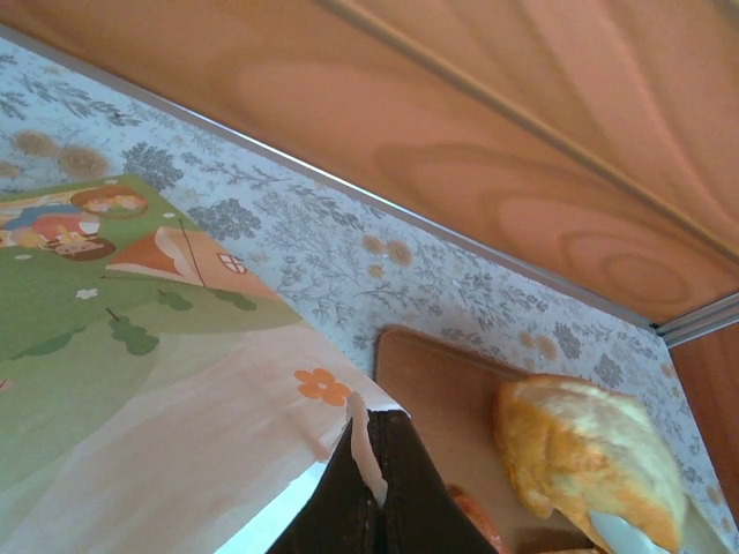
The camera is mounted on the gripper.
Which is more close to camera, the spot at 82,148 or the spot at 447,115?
the spot at 82,148
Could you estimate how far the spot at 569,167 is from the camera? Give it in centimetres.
60.7 centimetres
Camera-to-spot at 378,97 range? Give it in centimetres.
53.0 centimetres
